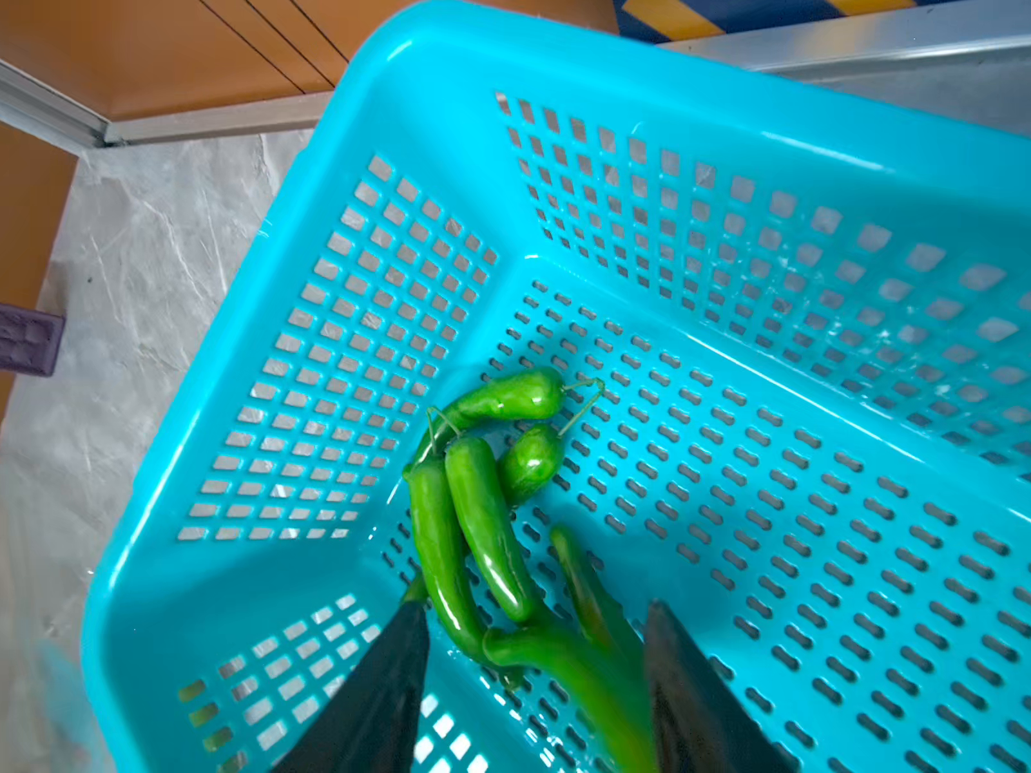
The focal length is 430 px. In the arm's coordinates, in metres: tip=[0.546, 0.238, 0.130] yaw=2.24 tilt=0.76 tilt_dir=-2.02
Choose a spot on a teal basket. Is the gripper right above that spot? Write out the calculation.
Teal basket: at (852, 291)
Spot straight below the gripper: (628, 552)
Gap right in the picture ≈ 0.076 m
Gap up in the picture ≈ 0.078 m
Picture right, in the arm's axes = (cos(yaw), sin(yaw)) = (cos(2.24), sin(2.24)) = (-0.620, 0.784)
Picture up, in the arm's axes = (-sin(yaw), cos(yaw)) = (-0.784, -0.620)
Move = gap right × picture right + gap up × picture up = 0.076 × (-0.620, 0.784) + 0.078 × (-0.784, -0.620) = (-0.108, 0.011) m
New position = tip + move = (0.546, 0.238) + (-0.108, 0.011) = (0.438, 0.249) m
Distance to move = √((-0.108)² + 0.011²) = 0.109 m
Lined up (within 0.02 m)? 0.109 ≥ 0.02, so no
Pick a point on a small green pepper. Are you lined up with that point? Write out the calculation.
Small green pepper: at (482, 511)
Spot straight below the gripper: (628, 552)
Gap right in the picture ≈ -0.053 m
Gap up in the picture ≈ 0.017 m
Picture right, in the arm's axes = (cos(yaw), sin(yaw)) = (cos(2.24), sin(2.24)) = (-0.620, 0.784)
Picture up, in the arm's axes = (-sin(yaw), cos(yaw)) = (-0.784, -0.620)
Move = gap right × picture right + gap up × picture up = -0.053 × (-0.620, 0.784) + 0.017 × (-0.784, -0.620) = (0.020, -0.052) m
New position = tip + move = (0.546, 0.238) + (0.020, -0.052) = (0.566, 0.186) m
Distance to move = √(0.020² + (-0.052)²) = 0.056 m
Lined up (within 0.02 m)? 0.056 ≥ 0.02, so no
